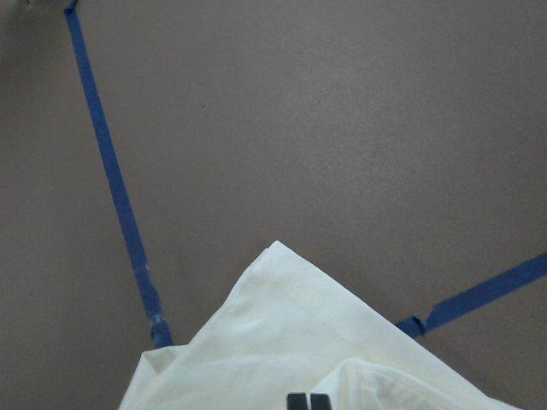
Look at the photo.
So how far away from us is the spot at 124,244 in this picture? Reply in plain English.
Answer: Approximately 247 millimeters.
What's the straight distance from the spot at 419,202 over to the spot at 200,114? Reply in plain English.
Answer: I get 157 millimeters.
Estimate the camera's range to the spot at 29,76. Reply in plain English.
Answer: Approximately 323 millimeters.
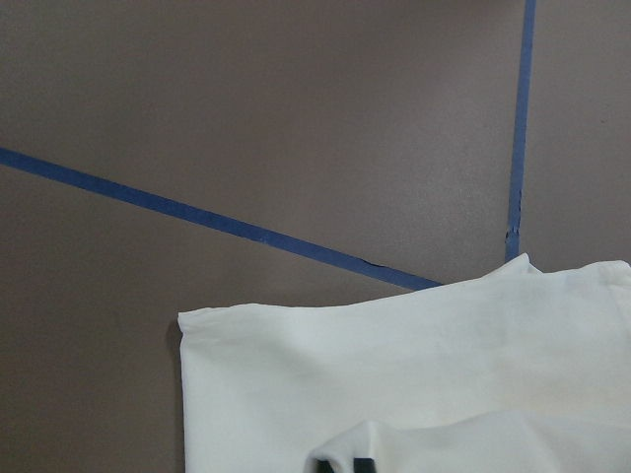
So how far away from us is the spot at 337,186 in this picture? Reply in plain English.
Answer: Approximately 310 millimeters.
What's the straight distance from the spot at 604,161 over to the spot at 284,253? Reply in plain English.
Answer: I get 272 millimeters.
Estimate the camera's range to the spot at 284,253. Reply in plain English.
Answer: Approximately 286 millimeters.
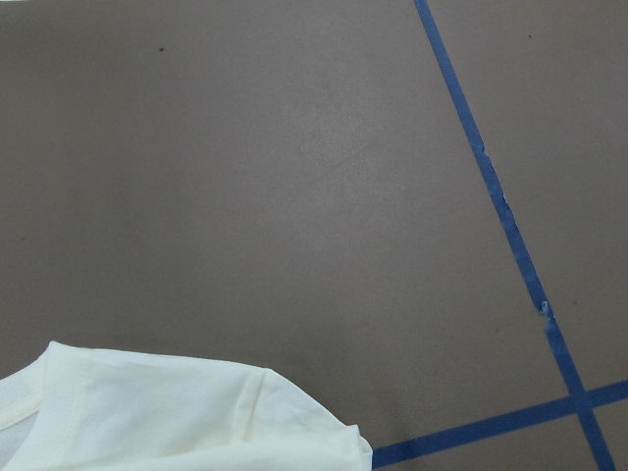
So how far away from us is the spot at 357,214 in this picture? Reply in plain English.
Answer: Approximately 312 millimeters.
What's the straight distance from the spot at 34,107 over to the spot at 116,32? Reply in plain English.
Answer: I get 88 millimeters.
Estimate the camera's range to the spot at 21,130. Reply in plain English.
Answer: Approximately 336 millimeters.
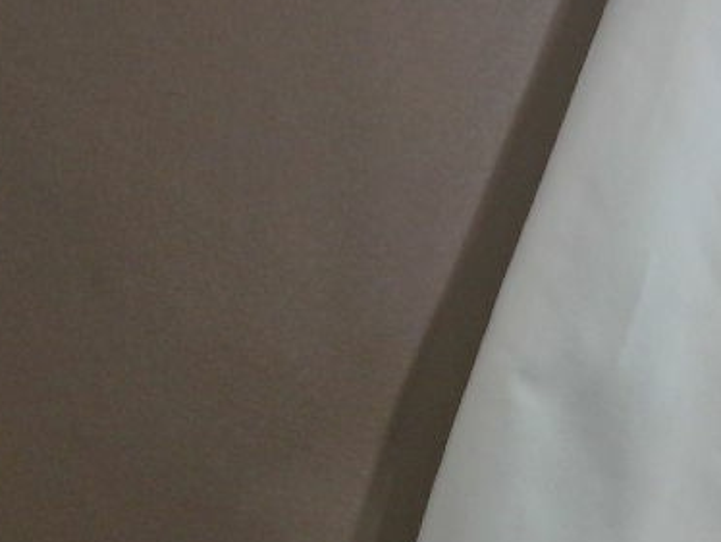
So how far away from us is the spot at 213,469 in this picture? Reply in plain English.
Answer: Approximately 144 millimeters.
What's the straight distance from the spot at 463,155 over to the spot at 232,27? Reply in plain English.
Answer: I get 45 millimeters.
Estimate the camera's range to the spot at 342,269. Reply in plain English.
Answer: Approximately 152 millimeters.
